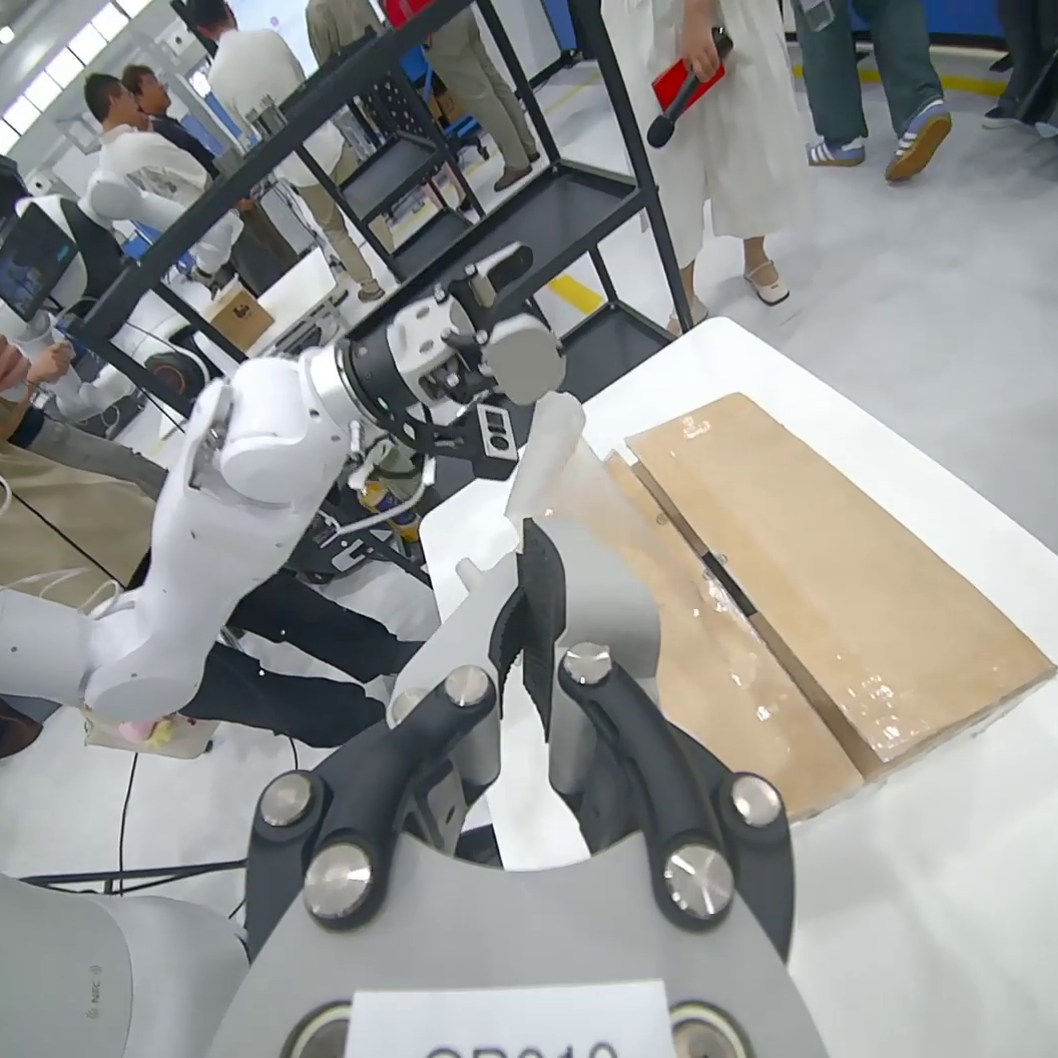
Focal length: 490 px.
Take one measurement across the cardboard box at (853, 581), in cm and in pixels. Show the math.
True span ≈ 29.1 cm
Opposite edges: (718, 400), (963, 728)
Span in pixels = √((963 - 718)² + (728 - 400)²) = 409 px
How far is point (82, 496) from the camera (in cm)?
65.2
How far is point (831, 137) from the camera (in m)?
1.699
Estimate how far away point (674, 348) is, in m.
0.741
